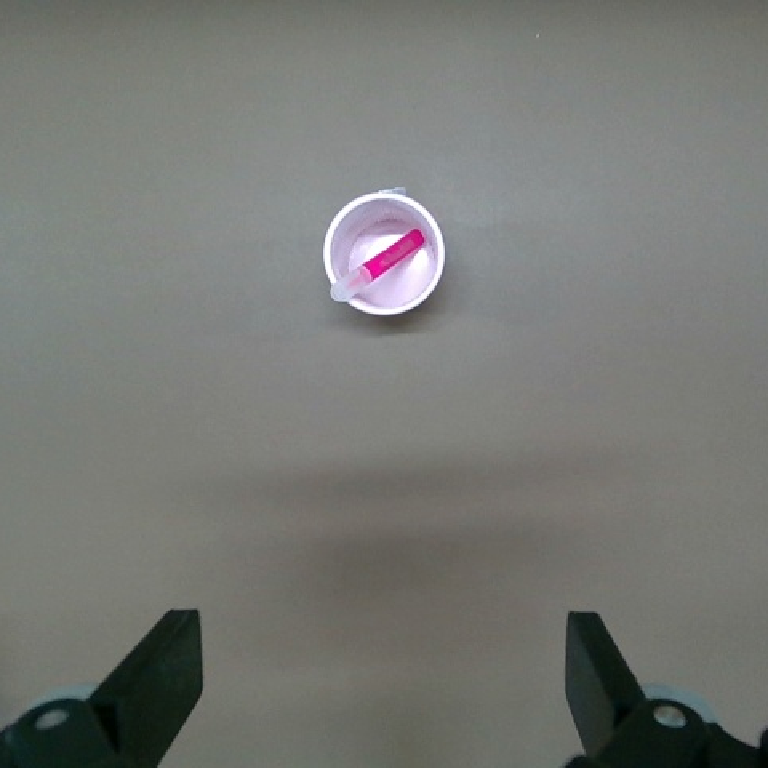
Checking: how far is the marker located at (388, 263) from my camera right now in centimetres? Digits only. Answer: 48.7
How much up or down, in tool terms, separates the jaws' aim from the marker located at (388, 263) in centimetres? Answer: up: 13.4
